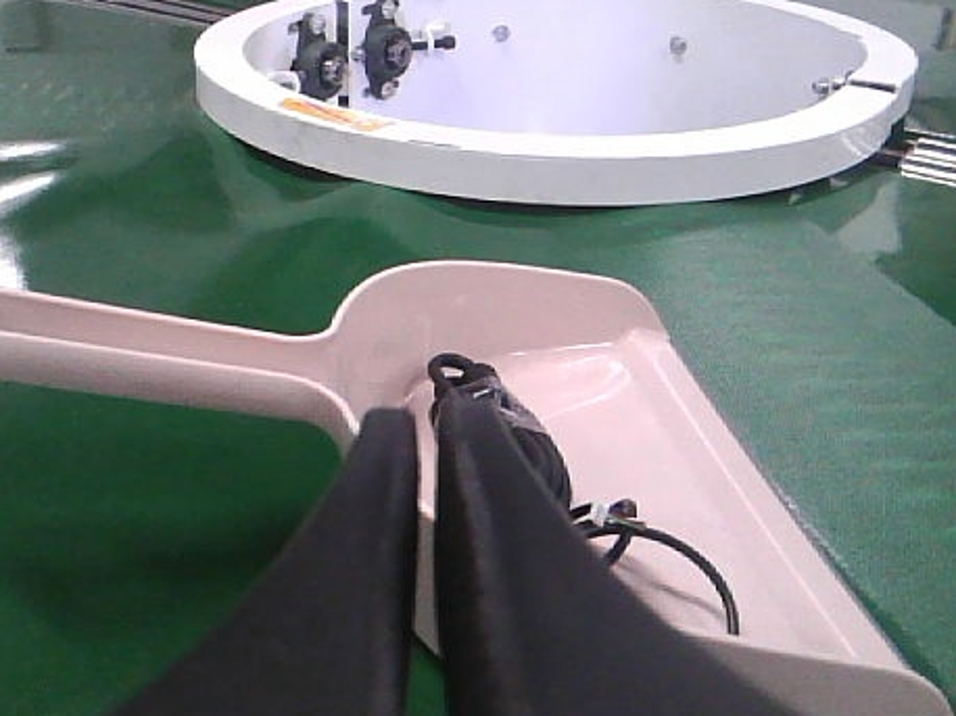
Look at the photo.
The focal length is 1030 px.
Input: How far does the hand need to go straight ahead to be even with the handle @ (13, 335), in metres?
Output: approx. 0.171m
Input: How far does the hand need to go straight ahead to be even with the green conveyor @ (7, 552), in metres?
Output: approx. 0.183m
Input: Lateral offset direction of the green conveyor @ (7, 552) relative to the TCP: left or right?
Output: left
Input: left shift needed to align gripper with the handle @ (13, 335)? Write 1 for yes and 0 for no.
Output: 1
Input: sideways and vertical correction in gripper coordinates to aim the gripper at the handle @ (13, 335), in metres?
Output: left 0.118m; down 0.073m
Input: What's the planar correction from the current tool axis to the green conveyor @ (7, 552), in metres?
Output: left 0.136m; down 0.161m
